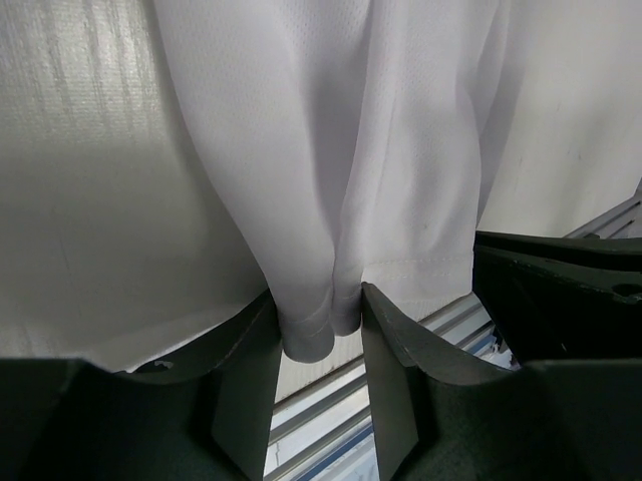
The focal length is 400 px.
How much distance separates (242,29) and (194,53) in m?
0.01

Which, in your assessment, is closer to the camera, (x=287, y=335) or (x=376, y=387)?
(x=376, y=387)

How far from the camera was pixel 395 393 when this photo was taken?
0.08 m

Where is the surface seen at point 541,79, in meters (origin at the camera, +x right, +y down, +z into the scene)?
(0.131, -0.095, 0.230)

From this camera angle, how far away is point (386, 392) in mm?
92

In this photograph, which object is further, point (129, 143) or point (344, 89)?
point (344, 89)

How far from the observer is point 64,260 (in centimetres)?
10.3

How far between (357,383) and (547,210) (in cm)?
20.7

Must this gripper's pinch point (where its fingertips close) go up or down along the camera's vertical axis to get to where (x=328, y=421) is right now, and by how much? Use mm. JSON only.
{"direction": "down", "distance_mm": 75}

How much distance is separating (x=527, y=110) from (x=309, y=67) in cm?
17.0

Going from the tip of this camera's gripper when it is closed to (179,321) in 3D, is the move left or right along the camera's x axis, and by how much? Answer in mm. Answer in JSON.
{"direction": "left", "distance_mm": 42}

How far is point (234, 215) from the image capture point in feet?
0.41

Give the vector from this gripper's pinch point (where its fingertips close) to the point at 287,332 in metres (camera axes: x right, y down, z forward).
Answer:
(-0.008, 0.015, -0.003)

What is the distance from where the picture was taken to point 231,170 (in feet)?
0.38

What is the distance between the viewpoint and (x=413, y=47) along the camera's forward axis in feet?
0.44

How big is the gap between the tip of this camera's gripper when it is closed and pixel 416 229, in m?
0.05

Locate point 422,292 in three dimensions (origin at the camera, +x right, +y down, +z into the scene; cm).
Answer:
(4.9, 2.1, 18.1)

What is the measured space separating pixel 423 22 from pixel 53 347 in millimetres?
151

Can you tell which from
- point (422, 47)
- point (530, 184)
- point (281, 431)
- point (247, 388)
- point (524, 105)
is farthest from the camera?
point (530, 184)

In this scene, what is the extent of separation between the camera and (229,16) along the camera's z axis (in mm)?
100

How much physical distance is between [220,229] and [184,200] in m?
0.02

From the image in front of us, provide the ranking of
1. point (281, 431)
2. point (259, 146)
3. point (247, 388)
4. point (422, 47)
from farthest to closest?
point (281, 431) → point (422, 47) → point (259, 146) → point (247, 388)

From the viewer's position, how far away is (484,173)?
8.82 inches

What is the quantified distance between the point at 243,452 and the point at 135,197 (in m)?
0.07

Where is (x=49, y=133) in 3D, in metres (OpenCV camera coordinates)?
(-0.059, -0.025, 0.092)

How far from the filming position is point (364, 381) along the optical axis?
21.9cm

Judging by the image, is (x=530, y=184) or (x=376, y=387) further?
(x=530, y=184)
